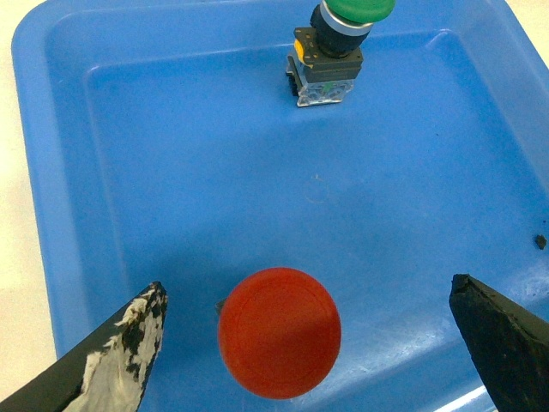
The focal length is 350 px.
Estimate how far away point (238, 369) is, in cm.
9.9
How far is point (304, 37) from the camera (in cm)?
18.9
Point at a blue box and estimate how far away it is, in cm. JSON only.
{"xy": [60, 215], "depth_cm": 14.3}
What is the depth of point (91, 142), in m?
0.182
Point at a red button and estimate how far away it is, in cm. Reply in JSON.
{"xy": [279, 331], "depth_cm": 10.5}
